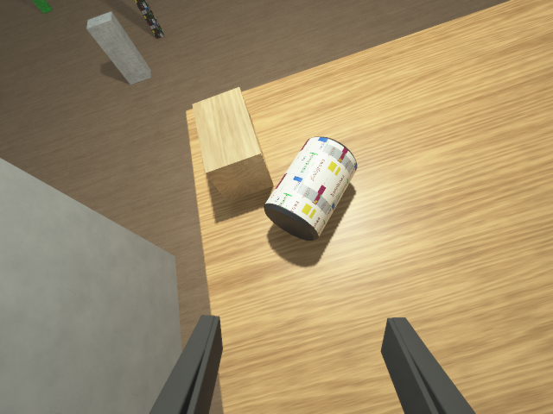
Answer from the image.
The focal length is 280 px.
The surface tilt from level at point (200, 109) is 0°.
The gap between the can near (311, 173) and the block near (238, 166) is 2.6 cm.
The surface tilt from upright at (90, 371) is 0°.
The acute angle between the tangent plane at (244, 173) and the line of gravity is 0°.
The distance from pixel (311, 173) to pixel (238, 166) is 9.2 cm.
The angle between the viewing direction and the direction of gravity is 29°.
